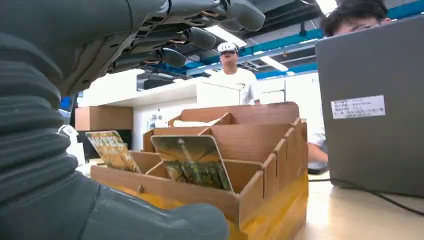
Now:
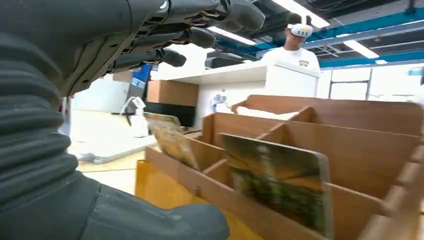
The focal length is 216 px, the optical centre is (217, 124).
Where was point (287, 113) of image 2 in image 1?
[213, 120]
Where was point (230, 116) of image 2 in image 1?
[167, 129]
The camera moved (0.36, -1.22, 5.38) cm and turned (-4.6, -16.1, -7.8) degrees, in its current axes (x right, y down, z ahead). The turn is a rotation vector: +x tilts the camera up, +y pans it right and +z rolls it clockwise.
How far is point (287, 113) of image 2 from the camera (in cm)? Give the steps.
Same point in image 1: (213, 120)
Lens distortion: small
Without the rotation = (213, 120) rotated by (4.6, 16.1, 7.8) degrees = (277, 106)
Parallax in x = 277 − 287 = -10 px
Pixels from centre = 277 − 217 = 60 px
Depth = (focal length × move right − pixels from centre × move ahead) / parallax = (216 × 0.36 − 60 × 5.38) / (-10) = (77.76 − 322.8) / (-10) = -245.04 / (-10) = 24.5 cm
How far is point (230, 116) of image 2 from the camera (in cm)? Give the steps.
Same point in image 1: (167, 129)
Lens distortion: small
Without the rotation = (167, 129) rotated by (4.6, 16.1, 7.8) degrees = (229, 109)
Parallax in y = 109 − 116 = -7 px, too small to triangulate
Estimated depth ≈ 25.0 cm
